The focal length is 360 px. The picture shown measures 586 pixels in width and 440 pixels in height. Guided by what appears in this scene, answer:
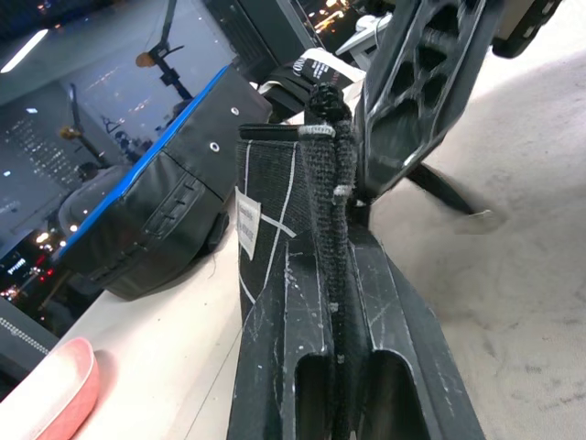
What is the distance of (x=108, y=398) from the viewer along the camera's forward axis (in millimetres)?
320

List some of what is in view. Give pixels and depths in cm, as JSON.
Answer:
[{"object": "white label", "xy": [245, 221], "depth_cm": 15.6}]

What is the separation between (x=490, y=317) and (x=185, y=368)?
0.724ft

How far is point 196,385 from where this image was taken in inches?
9.94

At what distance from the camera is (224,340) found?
276 mm

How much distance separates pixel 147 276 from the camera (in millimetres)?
420

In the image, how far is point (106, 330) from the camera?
456 mm

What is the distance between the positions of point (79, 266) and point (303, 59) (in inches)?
23.24

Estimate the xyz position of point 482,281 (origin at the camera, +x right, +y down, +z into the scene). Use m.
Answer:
(0.090, 0.028, 0.172)

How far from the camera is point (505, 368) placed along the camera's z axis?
136mm

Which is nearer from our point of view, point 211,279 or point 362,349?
point 362,349

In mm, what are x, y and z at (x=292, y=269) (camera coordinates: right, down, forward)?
(0, 9, 72)

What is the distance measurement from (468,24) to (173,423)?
0.862ft

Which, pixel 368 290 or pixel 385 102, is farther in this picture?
pixel 385 102

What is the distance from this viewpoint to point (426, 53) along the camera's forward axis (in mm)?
88

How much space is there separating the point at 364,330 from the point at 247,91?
21.42 inches

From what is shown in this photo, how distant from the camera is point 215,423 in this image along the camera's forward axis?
21.3cm

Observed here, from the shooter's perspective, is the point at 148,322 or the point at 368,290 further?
the point at 148,322
